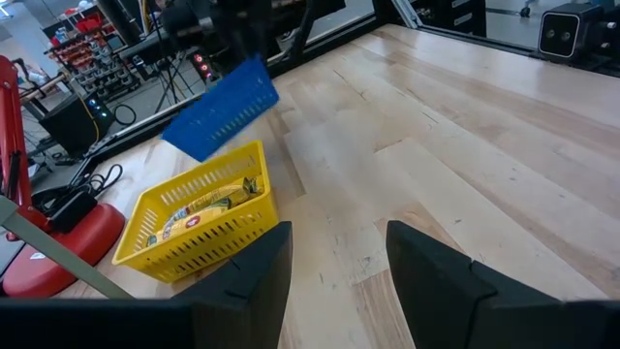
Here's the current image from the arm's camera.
> Looking at this photo directly, which side of the picture is the blue basket at pixel (214,119) on, left or right?
left
> For a grab at the centre of this view, which way would the grab be too far relative to the blue basket at pixel (214,119), left or right?
right
